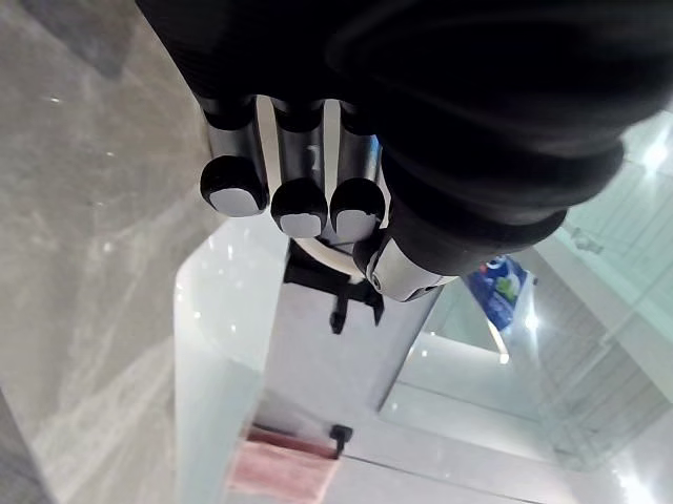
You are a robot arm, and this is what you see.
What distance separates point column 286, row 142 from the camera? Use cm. ~10.6 cm
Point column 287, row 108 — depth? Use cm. ~9.2 cm
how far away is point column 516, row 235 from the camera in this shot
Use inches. ~2.7 in
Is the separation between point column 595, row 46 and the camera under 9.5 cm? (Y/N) Y
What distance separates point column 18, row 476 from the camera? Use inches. ~4.4 in
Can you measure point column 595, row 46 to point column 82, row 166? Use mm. ~140 mm
